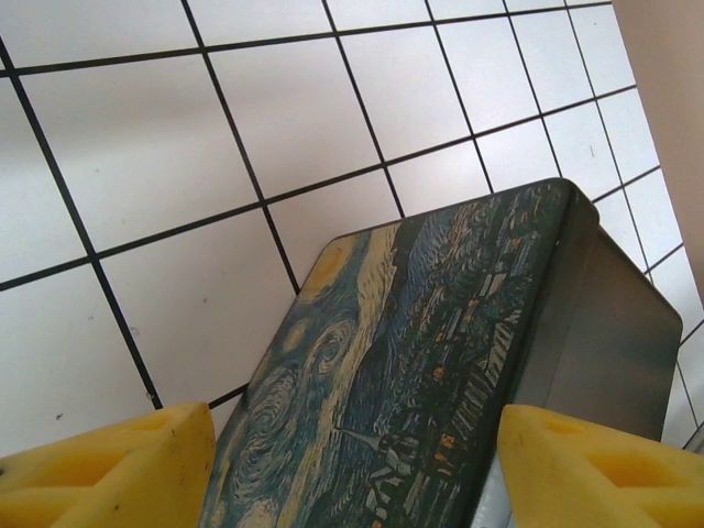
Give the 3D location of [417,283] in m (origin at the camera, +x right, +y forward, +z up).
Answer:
(0.027, 0.172, -0.007)

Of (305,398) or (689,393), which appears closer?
(305,398)

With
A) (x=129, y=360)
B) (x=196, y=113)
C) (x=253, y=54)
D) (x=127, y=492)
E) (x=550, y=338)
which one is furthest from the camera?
(x=253, y=54)

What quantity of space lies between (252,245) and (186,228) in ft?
0.13

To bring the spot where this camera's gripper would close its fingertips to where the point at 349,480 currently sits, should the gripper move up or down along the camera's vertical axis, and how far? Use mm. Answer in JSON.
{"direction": "down", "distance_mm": 33}

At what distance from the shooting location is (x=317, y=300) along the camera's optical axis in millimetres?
246

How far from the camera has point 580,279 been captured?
5.28 inches

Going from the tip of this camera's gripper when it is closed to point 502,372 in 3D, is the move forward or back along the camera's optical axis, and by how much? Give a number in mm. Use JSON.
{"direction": "forward", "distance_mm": 24}

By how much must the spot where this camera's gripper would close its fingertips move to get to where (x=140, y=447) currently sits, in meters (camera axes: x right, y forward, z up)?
(-0.036, -0.023, 0.005)

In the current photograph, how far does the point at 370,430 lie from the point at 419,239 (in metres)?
0.09

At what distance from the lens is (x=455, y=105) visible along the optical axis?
36.4cm

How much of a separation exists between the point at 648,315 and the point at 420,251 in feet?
0.29

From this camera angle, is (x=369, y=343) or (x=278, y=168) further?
(x=278, y=168)

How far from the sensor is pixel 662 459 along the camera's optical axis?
67 millimetres

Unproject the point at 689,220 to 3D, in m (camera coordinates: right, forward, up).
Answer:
(0.433, 0.550, 0.059)

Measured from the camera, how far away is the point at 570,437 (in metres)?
0.07

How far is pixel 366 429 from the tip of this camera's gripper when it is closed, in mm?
55

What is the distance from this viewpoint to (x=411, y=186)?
333mm

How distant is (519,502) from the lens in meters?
0.08

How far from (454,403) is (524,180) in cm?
32.5

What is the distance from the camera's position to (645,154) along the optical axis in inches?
19.92

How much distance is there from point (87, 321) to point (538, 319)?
0.21m

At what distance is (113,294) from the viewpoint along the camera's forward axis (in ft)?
0.75

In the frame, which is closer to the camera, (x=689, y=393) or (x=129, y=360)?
(x=129, y=360)

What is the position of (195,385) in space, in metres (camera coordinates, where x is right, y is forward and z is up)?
(-0.087, 0.245, -0.067)

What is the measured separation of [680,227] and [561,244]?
556 millimetres

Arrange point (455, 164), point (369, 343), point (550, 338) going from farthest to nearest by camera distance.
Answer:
point (455, 164) > point (369, 343) > point (550, 338)
